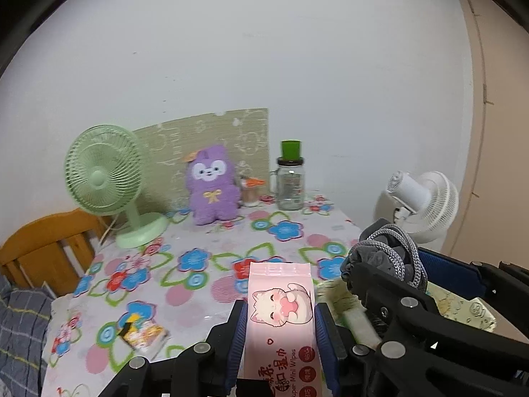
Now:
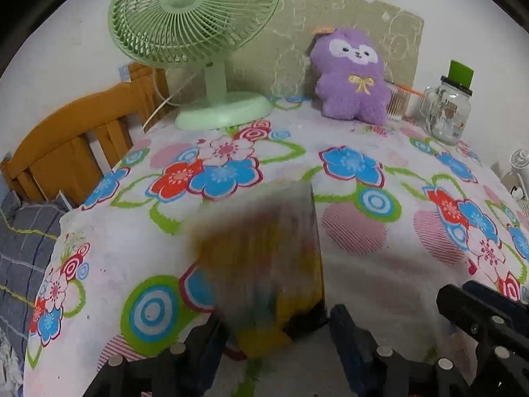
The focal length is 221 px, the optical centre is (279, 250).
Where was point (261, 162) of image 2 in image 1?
[151, 268]
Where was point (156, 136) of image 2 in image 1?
[106, 251]
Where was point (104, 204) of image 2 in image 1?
[84, 294]
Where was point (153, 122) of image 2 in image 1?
[105, 239]
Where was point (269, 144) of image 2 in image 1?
[157, 256]
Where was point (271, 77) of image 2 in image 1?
[170, 196]
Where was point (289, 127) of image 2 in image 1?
[172, 240]
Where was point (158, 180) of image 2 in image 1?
[108, 282]
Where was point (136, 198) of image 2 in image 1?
[99, 291]
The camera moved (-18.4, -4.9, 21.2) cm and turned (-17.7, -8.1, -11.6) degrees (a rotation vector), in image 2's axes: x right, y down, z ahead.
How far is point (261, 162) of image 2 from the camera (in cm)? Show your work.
Same point in image 1: (151, 268)
Lens distortion: too large to triangulate
Estimated depth ≈ 22.0 cm
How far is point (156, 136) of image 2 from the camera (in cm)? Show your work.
Same point in image 1: (106, 251)
Lens distortion: too large to triangulate
Estimated depth ≈ 28.4 cm
